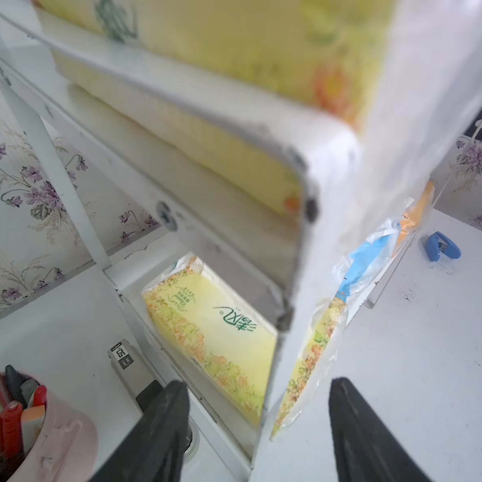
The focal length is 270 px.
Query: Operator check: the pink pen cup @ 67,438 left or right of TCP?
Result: Left.
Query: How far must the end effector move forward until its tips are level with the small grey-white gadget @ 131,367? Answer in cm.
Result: 15.5 centimeters.
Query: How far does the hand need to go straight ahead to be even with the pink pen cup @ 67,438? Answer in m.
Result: 0.072 meters.
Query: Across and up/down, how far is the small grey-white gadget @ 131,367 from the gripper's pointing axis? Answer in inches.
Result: Left: 5.9 inches, then down: 7.1 inches.
